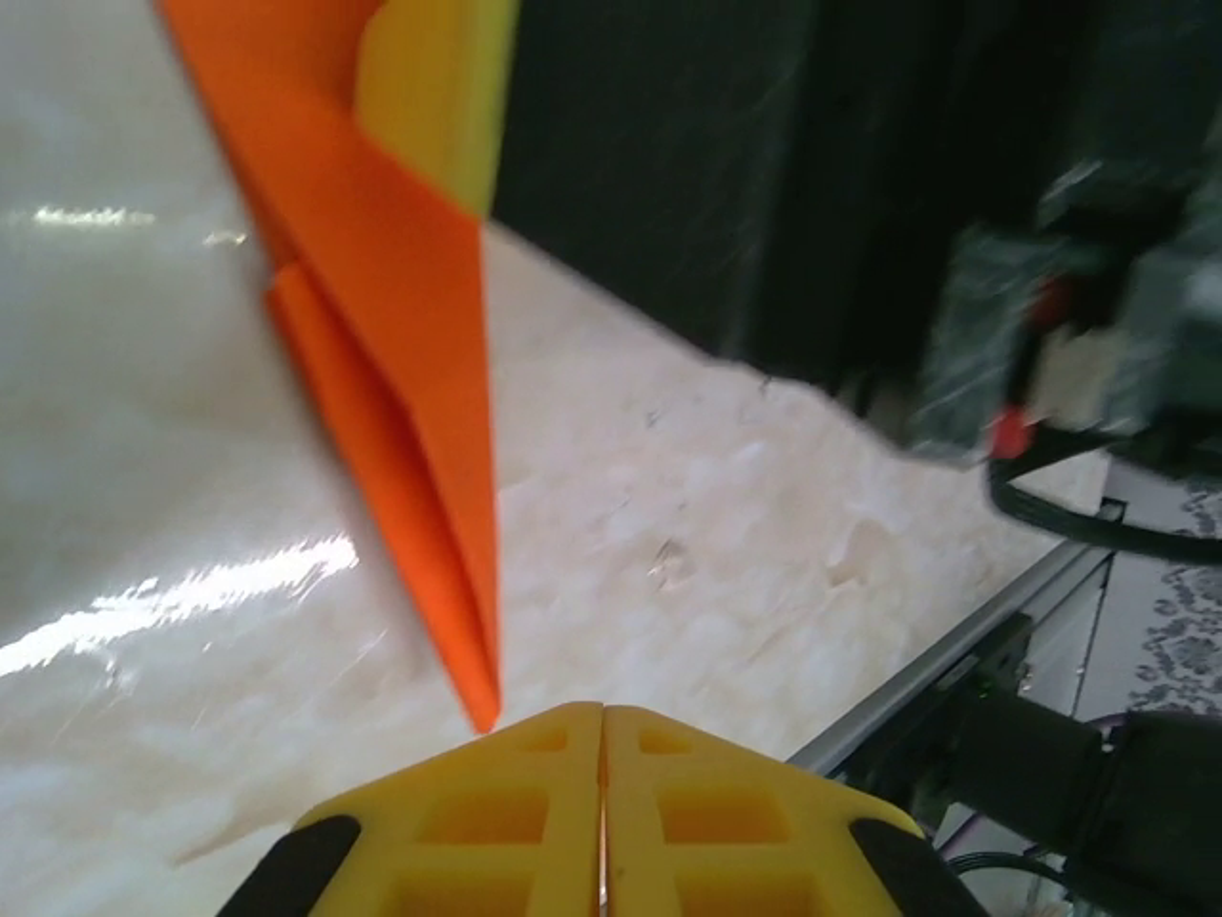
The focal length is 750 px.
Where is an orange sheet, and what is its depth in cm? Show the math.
Position in the image: (375, 300)
Edge pixels: (302, 373), (482, 309)
Apparent size = √((482 − 302)² + (373 − 309)²) = 191 px
Actual size ≈ 3.4 cm
Distance from the camera = focal length × actual size / apparent size = 750 × 3.4 / 191 = 13.4 cm
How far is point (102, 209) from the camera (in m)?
0.099
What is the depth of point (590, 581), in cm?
18.1
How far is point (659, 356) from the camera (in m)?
0.179
